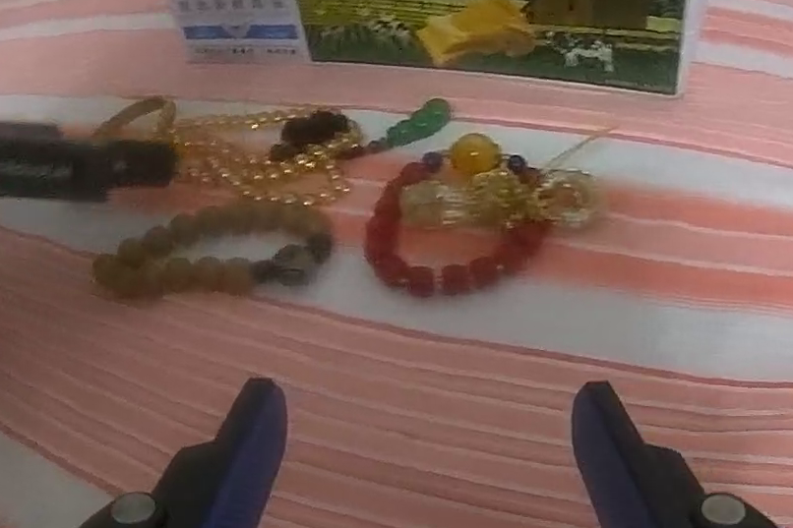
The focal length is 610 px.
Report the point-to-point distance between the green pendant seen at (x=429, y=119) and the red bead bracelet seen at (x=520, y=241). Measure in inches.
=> 3.2 inches
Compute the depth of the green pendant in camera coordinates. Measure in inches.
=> 10.0 inches
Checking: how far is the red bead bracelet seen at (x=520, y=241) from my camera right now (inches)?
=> 7.8 inches
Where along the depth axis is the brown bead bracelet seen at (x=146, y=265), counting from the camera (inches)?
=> 8.1 inches
